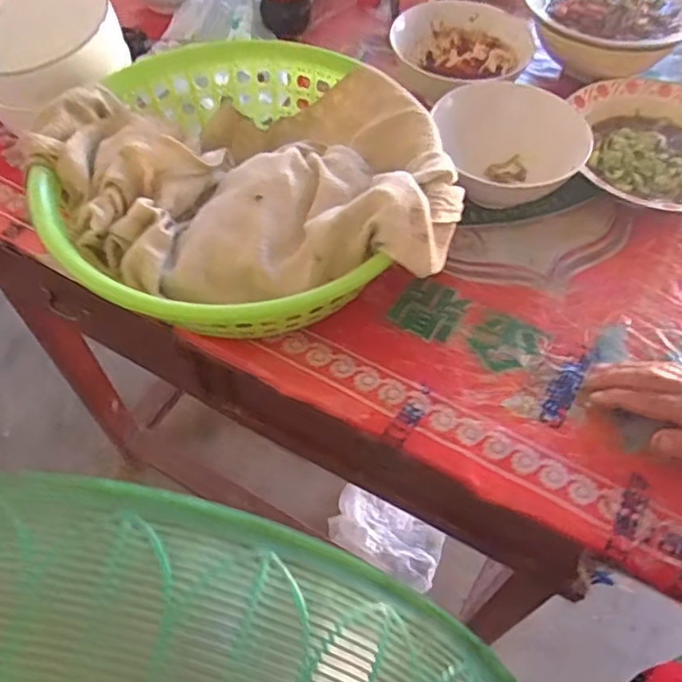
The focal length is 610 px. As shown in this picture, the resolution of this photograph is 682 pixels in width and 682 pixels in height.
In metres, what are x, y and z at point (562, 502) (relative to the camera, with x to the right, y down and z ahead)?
(0.169, 0.124, 0.447)

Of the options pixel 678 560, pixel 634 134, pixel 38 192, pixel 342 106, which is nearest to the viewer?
pixel 678 560

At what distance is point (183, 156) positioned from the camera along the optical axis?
51.1 cm

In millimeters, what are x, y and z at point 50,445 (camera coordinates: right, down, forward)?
(-698, 255, 1453)

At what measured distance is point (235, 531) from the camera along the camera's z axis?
1.055ft

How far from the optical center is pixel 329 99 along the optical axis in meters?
0.619

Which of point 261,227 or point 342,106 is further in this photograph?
point 342,106

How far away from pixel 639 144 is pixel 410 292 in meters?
0.314

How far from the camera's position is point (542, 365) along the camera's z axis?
51.9 cm

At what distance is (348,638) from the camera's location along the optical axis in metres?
0.310

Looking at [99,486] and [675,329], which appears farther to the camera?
[675,329]

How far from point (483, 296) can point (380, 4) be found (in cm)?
51.2

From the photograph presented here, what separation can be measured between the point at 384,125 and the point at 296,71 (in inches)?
4.64

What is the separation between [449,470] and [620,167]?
389mm

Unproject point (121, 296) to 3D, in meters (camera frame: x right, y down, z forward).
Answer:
(-0.153, -0.029, 0.435)

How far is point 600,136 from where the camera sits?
0.673 meters

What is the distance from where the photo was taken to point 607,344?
21.01 inches

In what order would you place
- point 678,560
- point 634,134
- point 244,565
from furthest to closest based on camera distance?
1. point 634,134
2. point 678,560
3. point 244,565

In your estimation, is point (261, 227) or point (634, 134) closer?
point (261, 227)

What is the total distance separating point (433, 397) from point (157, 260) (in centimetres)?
24.5

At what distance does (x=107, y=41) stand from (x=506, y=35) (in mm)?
444

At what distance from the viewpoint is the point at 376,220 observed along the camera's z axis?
0.440 metres

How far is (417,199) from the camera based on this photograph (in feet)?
1.465
